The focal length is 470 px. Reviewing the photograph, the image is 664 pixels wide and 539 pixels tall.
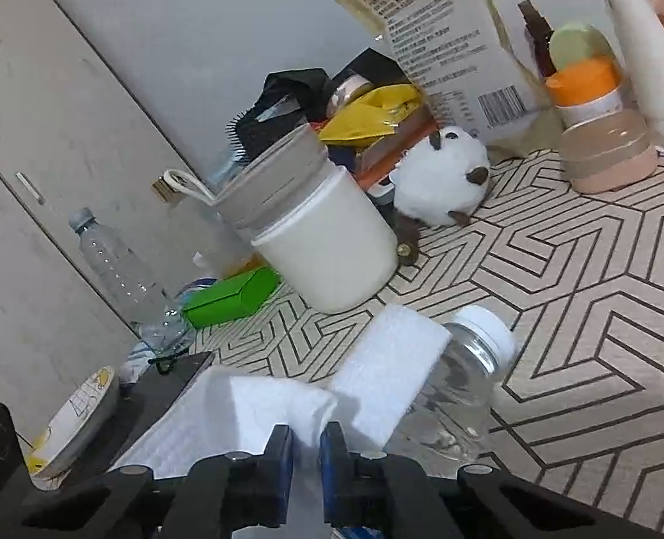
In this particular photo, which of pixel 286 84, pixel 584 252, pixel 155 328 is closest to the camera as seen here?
pixel 584 252

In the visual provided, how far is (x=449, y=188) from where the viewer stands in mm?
361

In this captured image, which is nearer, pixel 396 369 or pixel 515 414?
pixel 396 369

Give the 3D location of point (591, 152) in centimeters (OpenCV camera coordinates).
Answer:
(17.4, -8.3, 28.2)

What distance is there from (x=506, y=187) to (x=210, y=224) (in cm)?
36.9

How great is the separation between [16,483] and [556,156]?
443 millimetres

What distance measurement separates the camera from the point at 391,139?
0.456m

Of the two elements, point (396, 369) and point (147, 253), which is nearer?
point (396, 369)

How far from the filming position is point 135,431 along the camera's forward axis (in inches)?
17.83

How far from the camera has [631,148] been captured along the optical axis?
262 millimetres

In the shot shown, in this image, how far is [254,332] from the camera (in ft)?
1.544

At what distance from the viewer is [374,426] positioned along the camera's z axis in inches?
5.24

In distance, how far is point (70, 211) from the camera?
969 mm

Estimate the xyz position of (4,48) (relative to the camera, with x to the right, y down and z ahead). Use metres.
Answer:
(-0.770, -0.569, 0.861)

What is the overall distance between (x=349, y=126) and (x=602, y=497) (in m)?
0.413

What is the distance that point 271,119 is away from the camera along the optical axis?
55.2cm

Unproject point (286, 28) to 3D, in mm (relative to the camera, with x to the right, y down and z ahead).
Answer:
(-71, -411, 733)

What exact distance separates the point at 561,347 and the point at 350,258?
0.180 metres

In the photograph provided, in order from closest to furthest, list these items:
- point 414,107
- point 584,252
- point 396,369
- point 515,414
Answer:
point 396,369 → point 515,414 → point 584,252 → point 414,107

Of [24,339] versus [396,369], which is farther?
[24,339]

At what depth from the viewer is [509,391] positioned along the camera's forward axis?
210 mm

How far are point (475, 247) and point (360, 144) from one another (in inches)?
7.40

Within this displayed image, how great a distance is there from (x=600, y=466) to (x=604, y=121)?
0.871 ft
